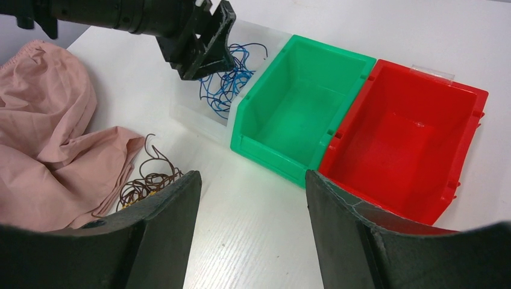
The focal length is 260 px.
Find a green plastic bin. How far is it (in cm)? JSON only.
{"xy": [293, 108], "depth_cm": 40.2}
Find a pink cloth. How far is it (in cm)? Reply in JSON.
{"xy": [66, 168], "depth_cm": 40.5}
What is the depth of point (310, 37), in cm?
47.2
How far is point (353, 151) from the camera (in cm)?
35.2
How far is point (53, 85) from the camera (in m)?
0.494
